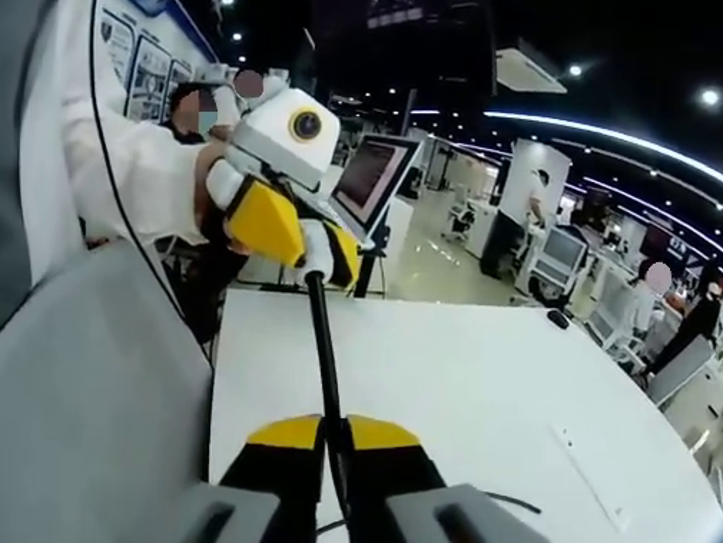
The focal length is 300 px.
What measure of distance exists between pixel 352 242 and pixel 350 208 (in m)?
0.590

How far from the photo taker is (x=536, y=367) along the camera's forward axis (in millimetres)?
630

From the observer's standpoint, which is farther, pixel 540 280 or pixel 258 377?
pixel 540 280

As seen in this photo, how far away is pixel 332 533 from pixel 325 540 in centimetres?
1.3

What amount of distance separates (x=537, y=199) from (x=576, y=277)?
122.4 centimetres

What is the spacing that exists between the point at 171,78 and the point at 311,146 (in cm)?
337.2

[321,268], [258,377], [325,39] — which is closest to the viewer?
[321,268]

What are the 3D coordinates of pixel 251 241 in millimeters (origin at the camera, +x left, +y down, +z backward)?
(50, -14, -130)

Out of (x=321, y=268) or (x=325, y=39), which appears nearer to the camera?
(x=321, y=268)

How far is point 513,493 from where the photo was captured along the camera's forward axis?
307 mm

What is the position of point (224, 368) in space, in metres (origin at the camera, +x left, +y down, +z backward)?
(0.210, 0.149, -0.412)

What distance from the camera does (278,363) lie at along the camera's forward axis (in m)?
0.462

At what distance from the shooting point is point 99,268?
210 mm

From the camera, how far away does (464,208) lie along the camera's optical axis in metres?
4.367

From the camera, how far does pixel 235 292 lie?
60.9 cm

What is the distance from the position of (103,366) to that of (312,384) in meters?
0.311

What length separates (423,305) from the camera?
0.777m

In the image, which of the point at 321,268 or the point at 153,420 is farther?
the point at 153,420

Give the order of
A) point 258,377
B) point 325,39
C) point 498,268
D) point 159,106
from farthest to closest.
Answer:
point 498,268 > point 159,106 > point 325,39 > point 258,377

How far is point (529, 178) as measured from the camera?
3.260 meters

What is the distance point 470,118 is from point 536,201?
2789 mm

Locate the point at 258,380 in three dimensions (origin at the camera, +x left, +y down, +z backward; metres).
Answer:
(0.154, 0.164, -0.415)

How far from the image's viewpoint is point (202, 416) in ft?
1.091
